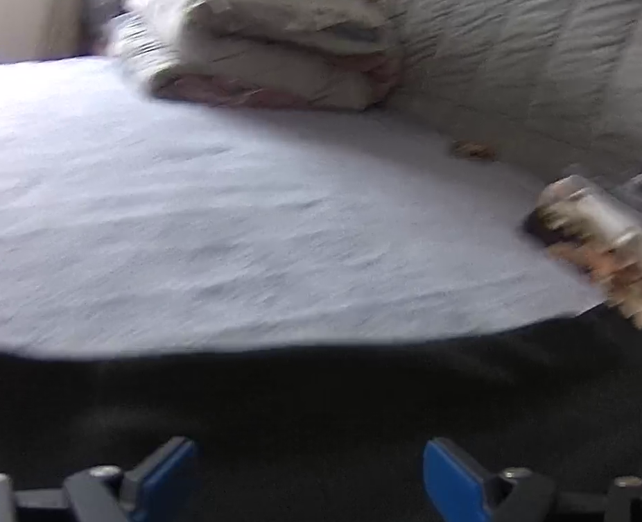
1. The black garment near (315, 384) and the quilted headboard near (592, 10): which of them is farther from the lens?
The quilted headboard is the farther one.
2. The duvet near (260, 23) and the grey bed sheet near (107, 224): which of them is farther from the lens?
The duvet is the farther one.
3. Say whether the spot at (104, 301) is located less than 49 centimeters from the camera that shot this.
yes
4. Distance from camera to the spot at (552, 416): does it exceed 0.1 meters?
yes
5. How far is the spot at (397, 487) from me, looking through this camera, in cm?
Approximately 21.0 centimeters.
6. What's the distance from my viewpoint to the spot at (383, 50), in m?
Somewhere near 1.074 meters.
